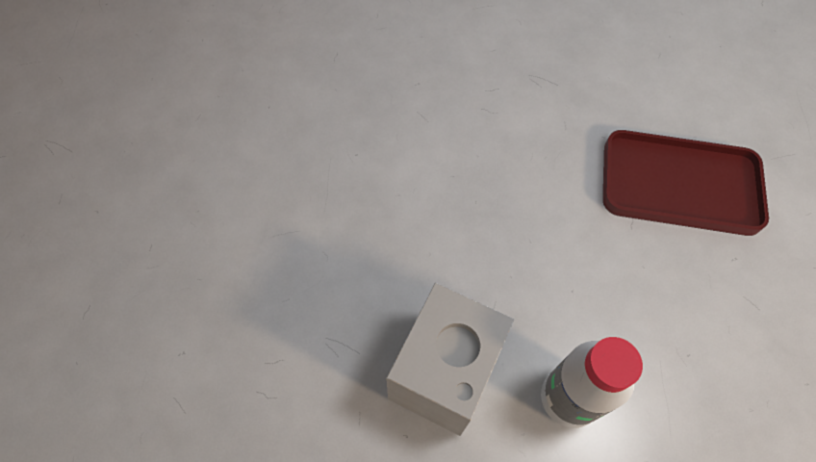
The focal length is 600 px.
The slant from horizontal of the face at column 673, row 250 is 0°.
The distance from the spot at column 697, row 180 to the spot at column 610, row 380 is 26.0 cm.
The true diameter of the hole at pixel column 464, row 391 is 1.1 cm.
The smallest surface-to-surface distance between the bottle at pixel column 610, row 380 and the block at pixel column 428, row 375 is 4.0 cm.
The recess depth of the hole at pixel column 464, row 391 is 0.3 cm.
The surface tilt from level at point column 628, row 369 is 0°.
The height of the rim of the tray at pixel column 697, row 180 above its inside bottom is 0.8 cm.
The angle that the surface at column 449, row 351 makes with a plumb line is 90°.
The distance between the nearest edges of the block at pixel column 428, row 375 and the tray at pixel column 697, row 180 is 15.6 cm.
